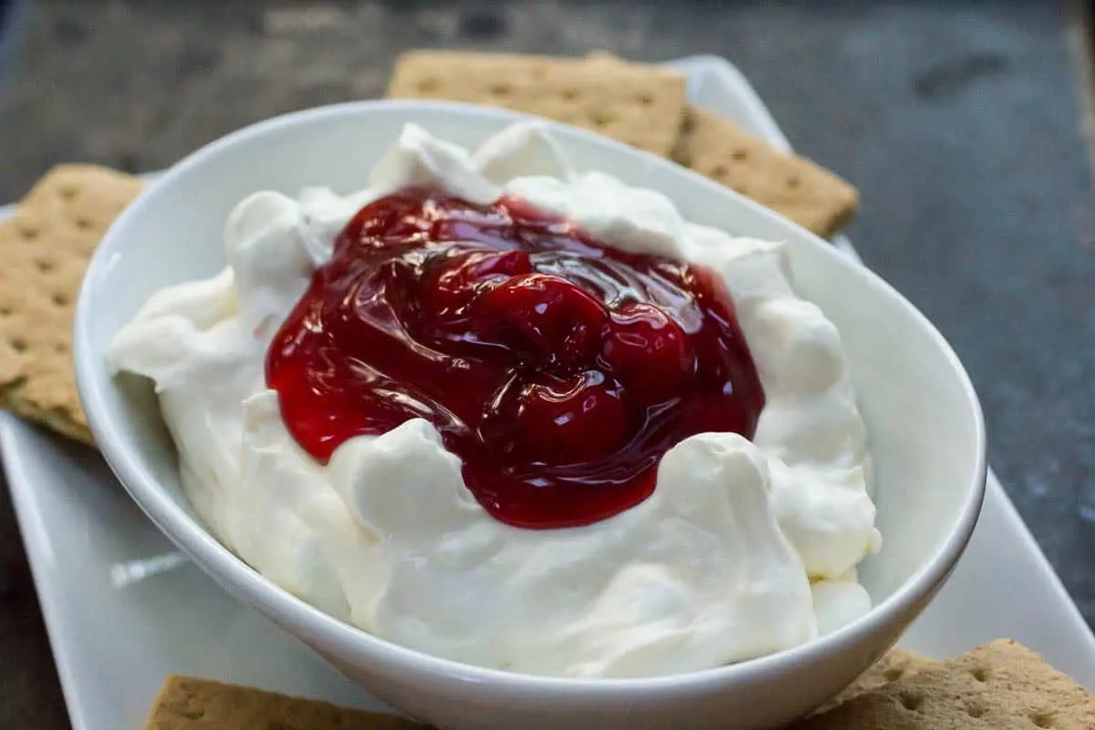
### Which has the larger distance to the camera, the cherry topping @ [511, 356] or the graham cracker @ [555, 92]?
the graham cracker

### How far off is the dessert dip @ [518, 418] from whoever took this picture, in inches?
10.8 inches

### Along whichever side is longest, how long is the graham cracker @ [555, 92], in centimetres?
6.5 centimetres

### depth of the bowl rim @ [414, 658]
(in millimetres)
253 millimetres

